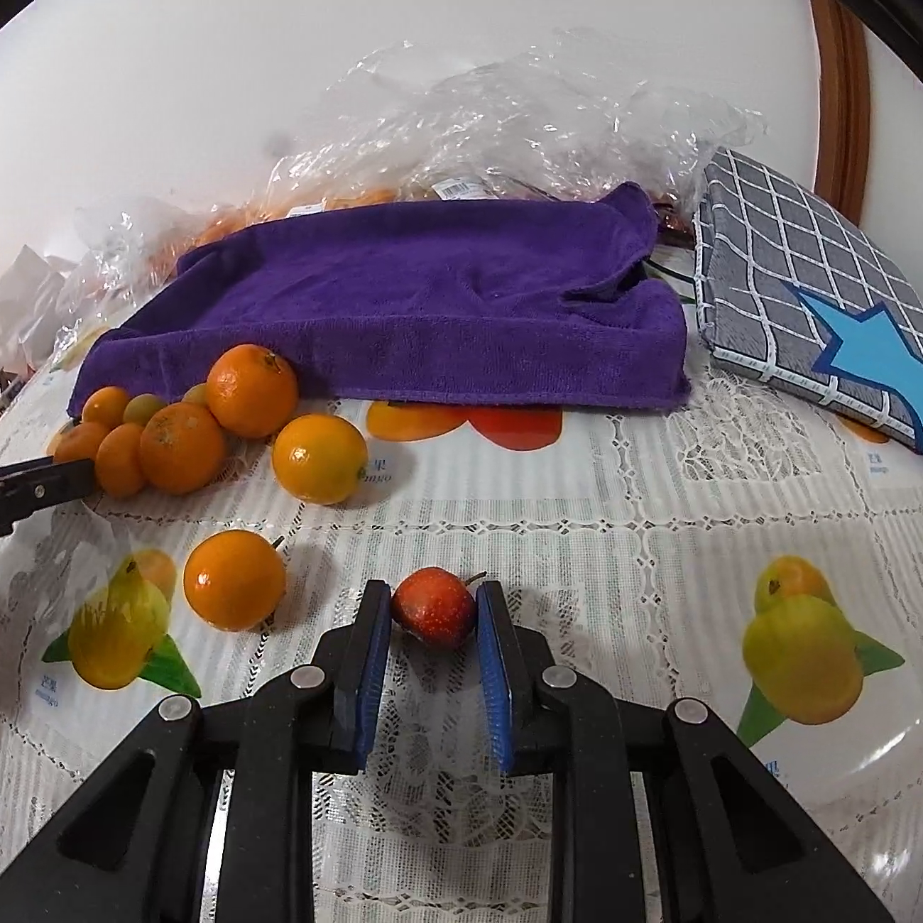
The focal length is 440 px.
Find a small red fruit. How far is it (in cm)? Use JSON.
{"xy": [434, 615], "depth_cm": 10.4}
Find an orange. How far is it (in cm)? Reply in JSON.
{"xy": [235, 579], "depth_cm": 11.8}
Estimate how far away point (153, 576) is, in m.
0.145
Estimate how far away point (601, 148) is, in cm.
26.7
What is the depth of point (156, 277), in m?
0.351
